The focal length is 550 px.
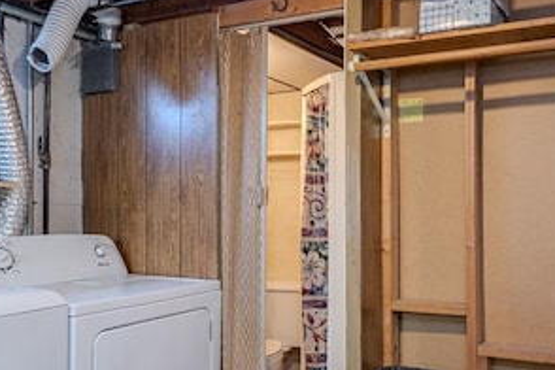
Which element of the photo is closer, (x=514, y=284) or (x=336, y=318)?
(x=514, y=284)

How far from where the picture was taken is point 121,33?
3003 millimetres

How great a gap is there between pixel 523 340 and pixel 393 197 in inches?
31.3

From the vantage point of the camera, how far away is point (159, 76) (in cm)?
284

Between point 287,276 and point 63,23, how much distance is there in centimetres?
198

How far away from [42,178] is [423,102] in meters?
1.88

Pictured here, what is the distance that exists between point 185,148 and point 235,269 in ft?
2.03

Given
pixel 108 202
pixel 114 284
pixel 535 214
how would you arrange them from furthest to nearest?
pixel 108 202 > pixel 114 284 > pixel 535 214

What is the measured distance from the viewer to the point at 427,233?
230 centimetres

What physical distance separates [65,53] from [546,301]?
2.52m

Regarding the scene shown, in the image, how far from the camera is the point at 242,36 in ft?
8.63

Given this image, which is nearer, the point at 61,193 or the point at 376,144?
the point at 376,144

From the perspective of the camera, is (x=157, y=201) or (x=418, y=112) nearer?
(x=418, y=112)

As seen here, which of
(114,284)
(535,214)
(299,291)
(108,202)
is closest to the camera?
(535,214)

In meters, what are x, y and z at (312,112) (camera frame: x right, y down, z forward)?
(0.21, -0.39, 3.07)

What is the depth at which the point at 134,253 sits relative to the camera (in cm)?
286

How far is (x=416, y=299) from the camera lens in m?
2.30

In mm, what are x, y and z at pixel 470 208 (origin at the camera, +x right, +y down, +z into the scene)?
(774, 95, 2093)

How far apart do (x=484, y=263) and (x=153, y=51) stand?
73.5 inches

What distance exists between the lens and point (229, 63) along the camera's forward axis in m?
2.64

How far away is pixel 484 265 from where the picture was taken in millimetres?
2138

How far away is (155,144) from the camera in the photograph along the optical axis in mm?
2824

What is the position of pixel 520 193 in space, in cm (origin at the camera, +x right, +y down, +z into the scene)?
(98, 3, 208)
